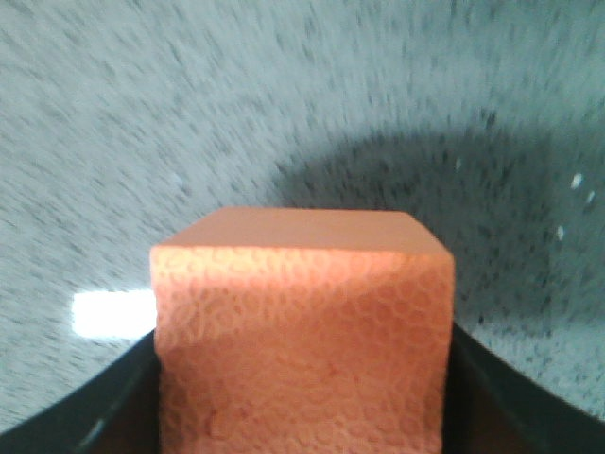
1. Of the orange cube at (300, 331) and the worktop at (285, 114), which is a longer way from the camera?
The worktop
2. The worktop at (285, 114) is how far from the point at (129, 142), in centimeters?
Approximately 6.2 centimeters
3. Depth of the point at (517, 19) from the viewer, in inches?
Approximately 6.4 inches
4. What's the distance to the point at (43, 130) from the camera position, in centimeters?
Approximately 18.6 centimeters
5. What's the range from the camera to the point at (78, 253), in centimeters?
Approximately 18.9 centimeters
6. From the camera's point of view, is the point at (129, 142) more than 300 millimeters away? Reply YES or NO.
NO
